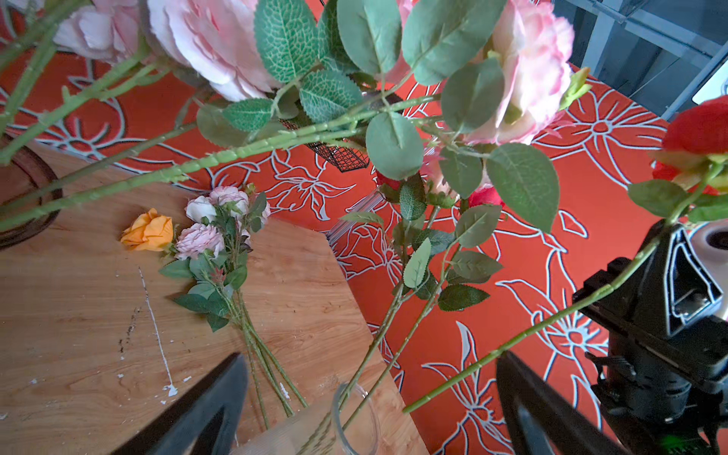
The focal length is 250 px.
**Question:** Is the spot at pixel 286,159 less than 100 centimetres away from where the picture was taken? (yes/no)
**Answer:** yes

**Question:** What is the direct line distance between the spot at pixel 261,66 and the spot at pixel 275,147?
**Answer:** approx. 4.0 centimetres

**Question:** Let me know whether the spot at pixel 410,163 is farther from the camera than 8 centimetres. (yes/no)
**Answer:** yes

**Question:** Would the spot at pixel 275,147 be more than 5.6 centimetres from the camera in this shot? (yes/no)
**Answer:** yes

**Question:** How far into the scene is the spot at pixel 261,66, counting from the camera?
**Answer:** approx. 13.5 centimetres

**Question:** Give an estimate of the distance between the spot at pixel 286,159 and the spot at pixel 410,163.
**Answer:** approx. 57.1 centimetres

**Question:** Tell me the distance from the camera to the spot at pixel 80,98.
**Answer:** approx. 14.0 centimetres

